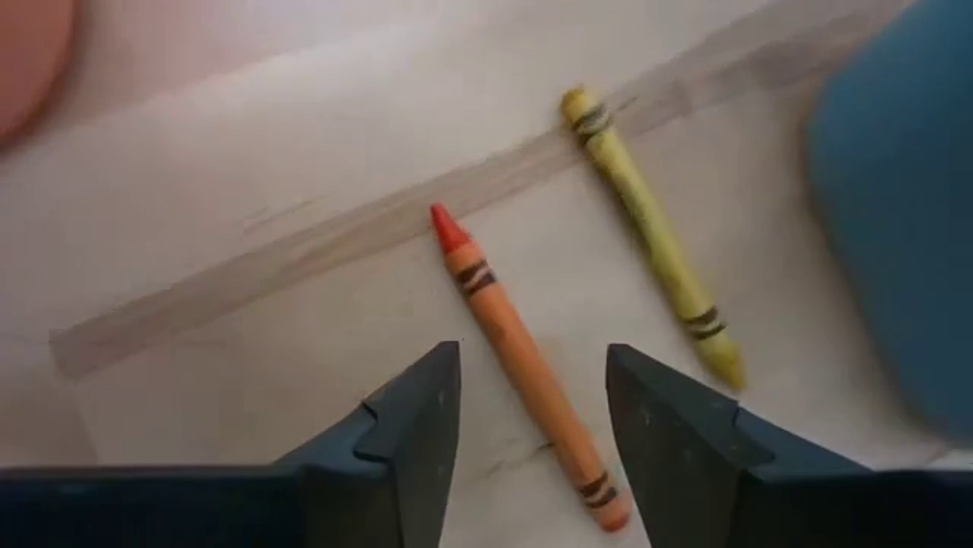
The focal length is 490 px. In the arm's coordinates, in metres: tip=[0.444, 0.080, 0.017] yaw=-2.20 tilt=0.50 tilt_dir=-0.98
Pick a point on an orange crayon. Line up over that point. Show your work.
Orange crayon: pixel (502, 323)
Where the gripper would land: (519, 361)
Error right in the image ≈ -0.005 m
Error up in the image ≈ 0.010 m
Image right, in the arm's axes = (cos(yaw), sin(yaw)) = (cos(-2.20), sin(-2.20)) = (-0.589, -0.808)
Image up, in the arm's axes = (-sin(yaw), cos(yaw)) = (0.808, -0.589)
Move = error right × image right + error up × image up = -0.005 × (-0.589, -0.808) + 0.010 × (0.808, -0.589) = (0.011, -0.002) m
New position = tip + move = (0.444, 0.080) + (0.011, -0.002) = (0.455, 0.078) m
Length of the move = √(0.011² + (-0.002)²) = 0.011 m
Lined up before the move (within 0.02 m)? 0.011 < 0.02, so yes
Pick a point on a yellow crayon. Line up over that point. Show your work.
Yellow crayon: pixel (651, 239)
Where the gripper would land: (519, 361)
Error right in the image ≈ 0.037 m
Error up in the image ≈ 0.033 m
Image right, in the arm's axes = (cos(yaw), sin(yaw)) = (cos(-2.20), sin(-2.20)) = (-0.589, -0.808)
Image up, in the arm's axes = (-sin(yaw), cos(yaw)) = (0.808, -0.589)
Move = error right × image right + error up × image up = 0.037 × (-0.589, -0.808) + 0.033 × (0.808, -0.589) = (0.005, -0.049) m
New position = tip + move = (0.444, 0.080) + (0.005, -0.049) = (0.449, 0.031) m
Length of the move = √(0.005² + (-0.049)²) = 0.049 m
Lined up before the move (within 0.02 m)? 0.049 ≥ 0.02, so no
